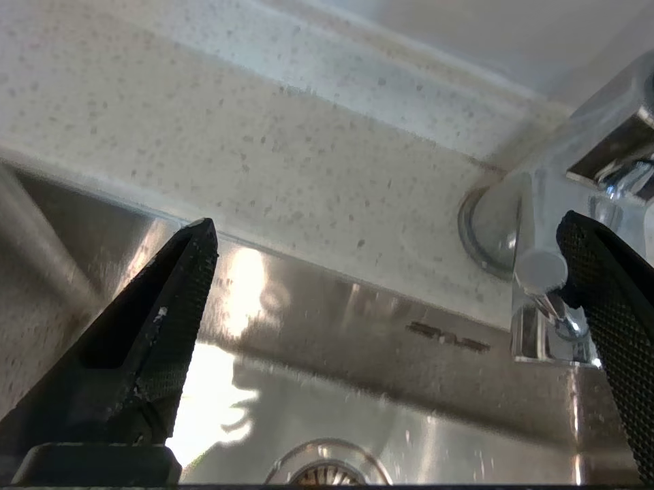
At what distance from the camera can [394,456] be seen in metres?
0.39

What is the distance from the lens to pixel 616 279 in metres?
0.09

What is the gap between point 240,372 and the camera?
1.288 feet

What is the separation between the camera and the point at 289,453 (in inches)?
14.72

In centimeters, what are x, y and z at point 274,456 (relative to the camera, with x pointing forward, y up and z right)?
(37.2, -17.8, -4.4)

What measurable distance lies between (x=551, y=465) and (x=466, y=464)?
8.8cm

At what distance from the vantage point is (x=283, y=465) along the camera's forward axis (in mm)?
369

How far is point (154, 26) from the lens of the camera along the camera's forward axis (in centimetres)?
24.8

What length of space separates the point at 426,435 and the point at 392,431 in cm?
3.3

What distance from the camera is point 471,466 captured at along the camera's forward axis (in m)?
0.40

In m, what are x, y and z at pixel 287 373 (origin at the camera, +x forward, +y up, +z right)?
(0.400, -0.116, -0.036)

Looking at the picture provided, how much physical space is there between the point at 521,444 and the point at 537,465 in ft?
0.08

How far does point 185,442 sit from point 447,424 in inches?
9.12

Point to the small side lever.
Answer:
(539,269)

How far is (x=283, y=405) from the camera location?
1.276 ft
